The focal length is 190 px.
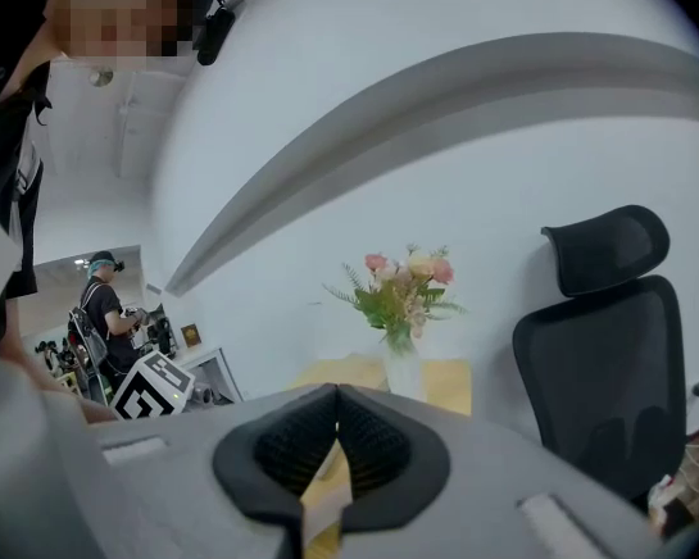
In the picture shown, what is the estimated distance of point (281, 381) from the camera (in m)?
1.006

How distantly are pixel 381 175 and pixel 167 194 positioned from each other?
5.981 feet

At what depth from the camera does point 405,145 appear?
0.490 m

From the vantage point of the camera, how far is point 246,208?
806mm

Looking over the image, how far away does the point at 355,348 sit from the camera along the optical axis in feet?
2.291

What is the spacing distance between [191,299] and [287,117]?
189.6 centimetres

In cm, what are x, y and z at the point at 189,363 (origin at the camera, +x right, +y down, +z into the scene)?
(-126.6, 65.9, 117.3)

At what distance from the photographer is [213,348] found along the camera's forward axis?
55.90 inches

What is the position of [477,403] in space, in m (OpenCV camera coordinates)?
(0.422, 0.395, 0.499)

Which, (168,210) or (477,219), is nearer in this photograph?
(477,219)

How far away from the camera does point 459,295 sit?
0.497 metres

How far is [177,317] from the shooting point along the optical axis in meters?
1.955

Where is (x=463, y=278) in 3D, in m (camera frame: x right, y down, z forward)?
(0.309, -0.004, 0.487)

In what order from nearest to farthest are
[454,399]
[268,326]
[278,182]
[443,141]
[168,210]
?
[454,399] → [443,141] → [278,182] → [268,326] → [168,210]

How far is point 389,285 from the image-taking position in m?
0.287

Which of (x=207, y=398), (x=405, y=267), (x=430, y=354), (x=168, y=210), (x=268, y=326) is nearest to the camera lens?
(x=207, y=398)

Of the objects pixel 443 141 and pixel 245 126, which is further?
pixel 245 126

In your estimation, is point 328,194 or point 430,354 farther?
point 328,194

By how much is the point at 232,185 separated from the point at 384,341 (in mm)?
785

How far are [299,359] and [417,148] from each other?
965 mm

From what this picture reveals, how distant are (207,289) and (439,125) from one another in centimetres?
170.4

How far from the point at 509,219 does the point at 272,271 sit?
88.8cm

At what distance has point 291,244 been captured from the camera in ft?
2.508
